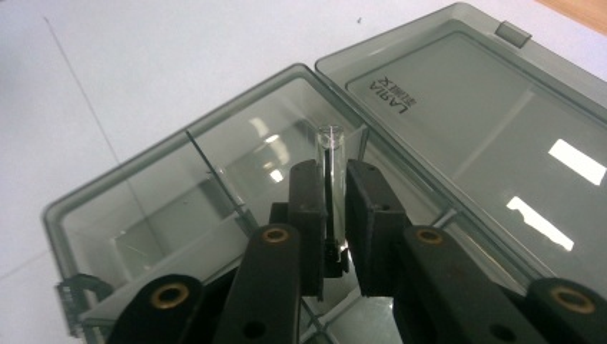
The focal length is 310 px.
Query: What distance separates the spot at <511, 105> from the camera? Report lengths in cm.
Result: 18.3cm
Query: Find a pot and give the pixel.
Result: Pot not visible
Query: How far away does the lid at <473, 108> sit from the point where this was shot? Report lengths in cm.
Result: 18.3cm
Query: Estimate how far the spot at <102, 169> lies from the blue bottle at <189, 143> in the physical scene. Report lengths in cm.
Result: Not visible
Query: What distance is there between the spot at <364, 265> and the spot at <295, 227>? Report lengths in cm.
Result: 2.0cm
